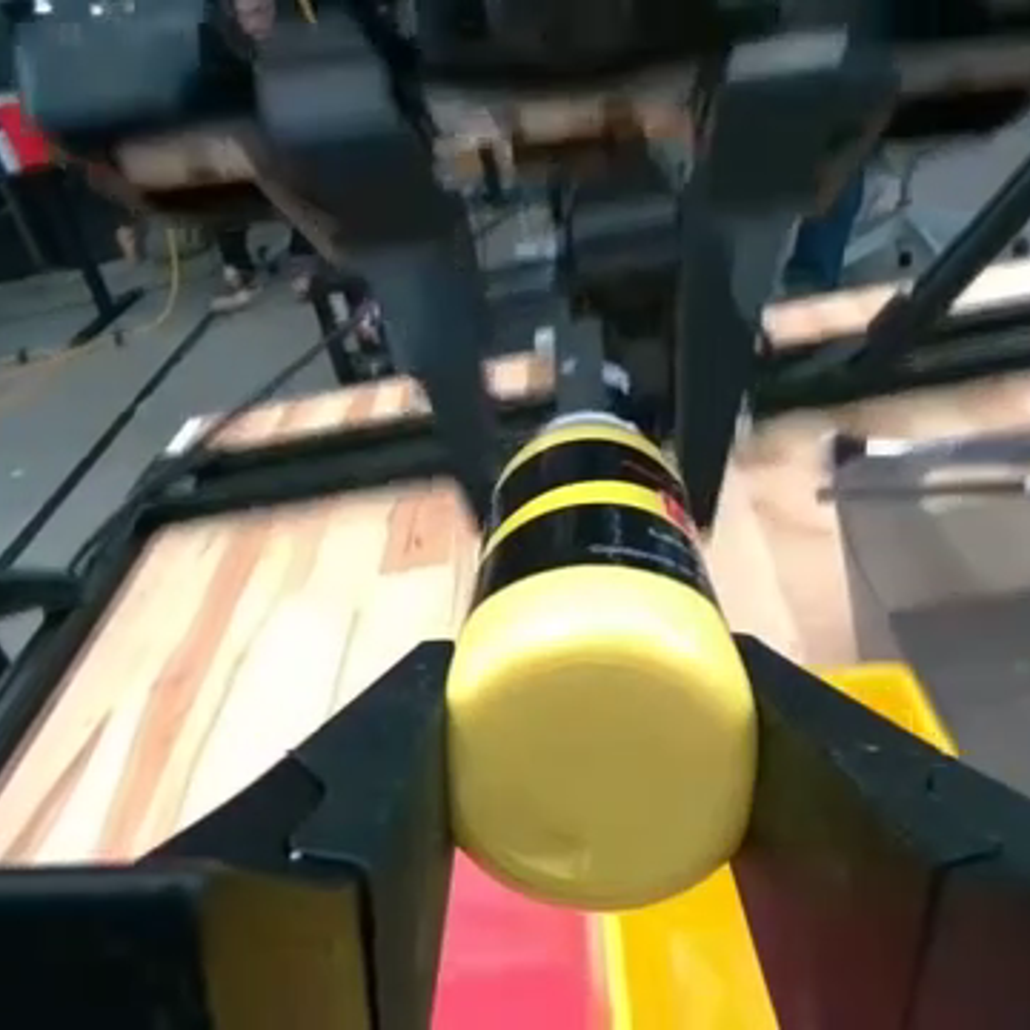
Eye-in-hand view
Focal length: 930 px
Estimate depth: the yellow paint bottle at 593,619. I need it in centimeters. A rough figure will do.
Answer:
~9 centimeters
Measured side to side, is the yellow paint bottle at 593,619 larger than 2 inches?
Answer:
No
